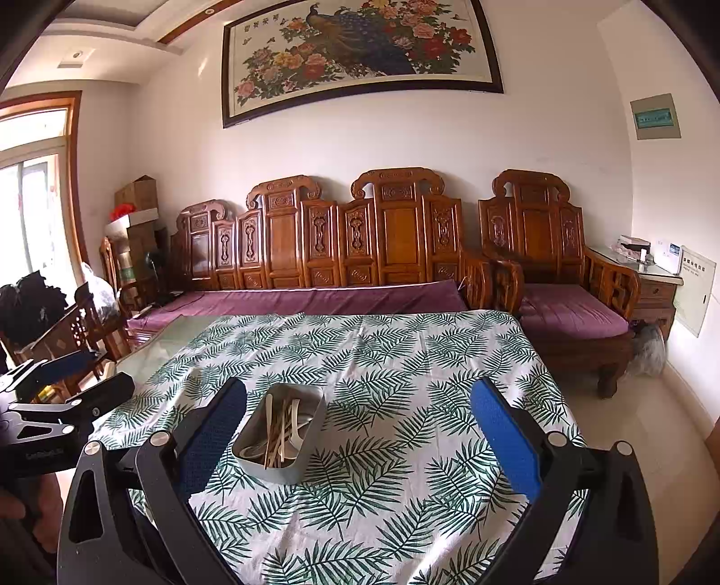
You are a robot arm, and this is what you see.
The scene depth at the surface at (215, 302) is one hundred fifty-four centimetres.
From the viewpoint of this photo, the surface at (483, 450) is forty centimetres away.
The range offset of the surface at (201, 184) beyond the surface at (289, 512) is one hundred thirty-four centimetres.
